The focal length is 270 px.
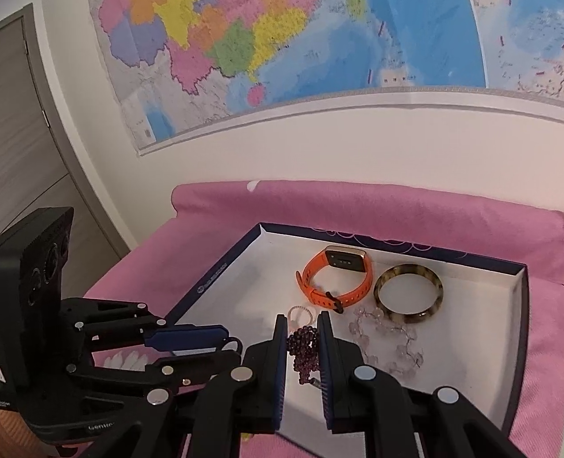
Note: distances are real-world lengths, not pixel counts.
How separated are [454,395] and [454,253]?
0.172 meters

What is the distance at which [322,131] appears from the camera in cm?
31.5

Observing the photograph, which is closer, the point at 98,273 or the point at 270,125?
the point at 270,125

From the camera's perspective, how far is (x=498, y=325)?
0.500ft

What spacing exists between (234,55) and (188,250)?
30.2cm

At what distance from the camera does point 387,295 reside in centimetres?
22.0

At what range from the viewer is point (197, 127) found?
1.490 ft

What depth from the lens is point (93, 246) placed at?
1192 mm

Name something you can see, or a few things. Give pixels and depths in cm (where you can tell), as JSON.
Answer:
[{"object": "tray", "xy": [514, 325], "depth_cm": 14.0}, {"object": "purple bead bracelet", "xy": [304, 350]}]

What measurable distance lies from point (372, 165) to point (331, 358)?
0.864ft

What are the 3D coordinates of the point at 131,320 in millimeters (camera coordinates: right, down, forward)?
(-109, 62, 164)

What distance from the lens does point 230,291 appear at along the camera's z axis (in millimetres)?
294

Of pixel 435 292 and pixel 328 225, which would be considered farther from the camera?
pixel 328 225

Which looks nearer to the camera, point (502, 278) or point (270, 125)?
point (502, 278)

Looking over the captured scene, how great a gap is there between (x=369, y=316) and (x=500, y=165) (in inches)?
7.79

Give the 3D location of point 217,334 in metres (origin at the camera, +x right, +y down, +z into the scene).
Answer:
(-0.047, 0.074, 0.179)

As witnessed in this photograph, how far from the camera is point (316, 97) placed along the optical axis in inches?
11.44

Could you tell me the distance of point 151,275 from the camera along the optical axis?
1.285ft
